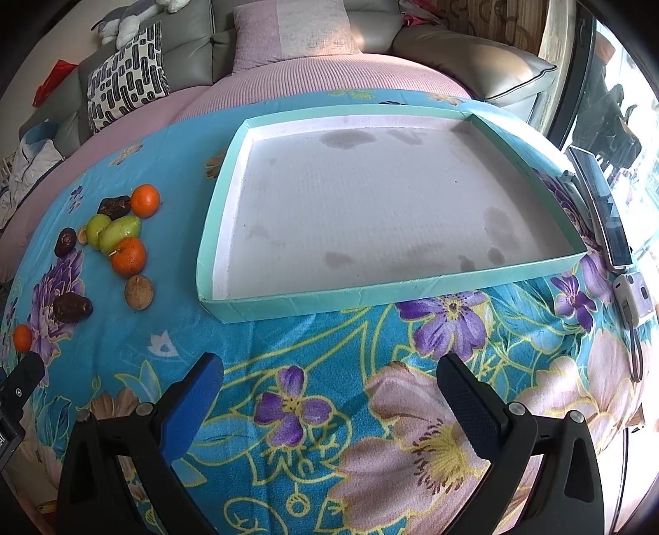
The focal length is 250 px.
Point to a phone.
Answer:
(601, 210)

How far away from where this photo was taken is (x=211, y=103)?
398 millimetres

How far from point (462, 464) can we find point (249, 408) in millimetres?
120

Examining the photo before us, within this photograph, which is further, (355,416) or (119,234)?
(119,234)

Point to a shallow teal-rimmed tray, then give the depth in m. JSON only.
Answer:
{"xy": [387, 294], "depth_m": 0.131}

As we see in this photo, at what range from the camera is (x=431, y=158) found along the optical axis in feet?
0.717

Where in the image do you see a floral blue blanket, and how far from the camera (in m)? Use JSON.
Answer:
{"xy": [330, 371], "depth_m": 0.129}

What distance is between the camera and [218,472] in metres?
0.098

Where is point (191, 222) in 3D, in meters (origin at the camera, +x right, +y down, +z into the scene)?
(-0.120, -0.054, 0.195)

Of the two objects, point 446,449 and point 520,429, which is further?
point 446,449

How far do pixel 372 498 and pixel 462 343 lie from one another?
10.1cm

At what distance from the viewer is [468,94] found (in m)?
0.403

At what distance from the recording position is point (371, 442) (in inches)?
4.24

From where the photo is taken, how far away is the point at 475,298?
0.478ft

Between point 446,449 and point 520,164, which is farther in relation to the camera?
point 520,164

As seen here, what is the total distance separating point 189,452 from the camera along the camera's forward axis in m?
0.104

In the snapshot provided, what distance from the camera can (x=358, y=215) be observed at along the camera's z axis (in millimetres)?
182

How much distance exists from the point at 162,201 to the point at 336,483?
288 millimetres

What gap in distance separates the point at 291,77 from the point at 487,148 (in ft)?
1.417

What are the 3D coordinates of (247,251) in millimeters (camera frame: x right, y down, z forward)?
(-57, -23, 172)
